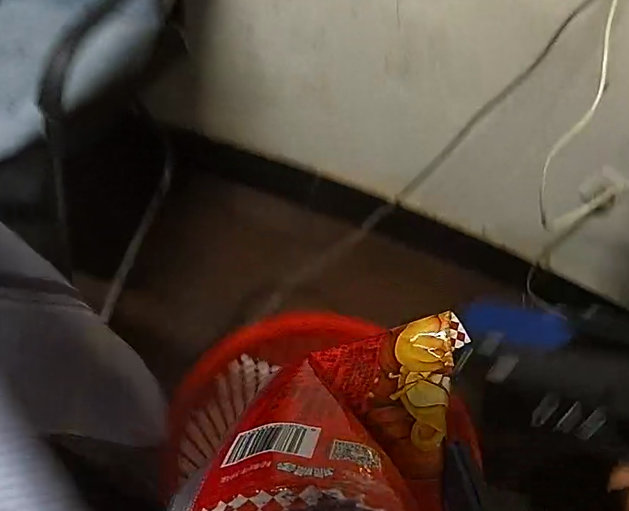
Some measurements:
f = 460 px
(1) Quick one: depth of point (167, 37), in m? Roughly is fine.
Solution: 0.74 metres, roughly.
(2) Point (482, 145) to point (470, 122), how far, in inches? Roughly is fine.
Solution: Just about 2 inches.
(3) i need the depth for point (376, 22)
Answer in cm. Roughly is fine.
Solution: 73 centimetres.
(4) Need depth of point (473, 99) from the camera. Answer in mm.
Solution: Around 780 millimetres.
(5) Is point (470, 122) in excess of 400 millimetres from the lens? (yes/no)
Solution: yes
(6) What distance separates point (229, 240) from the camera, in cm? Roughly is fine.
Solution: Close to 104 centimetres.
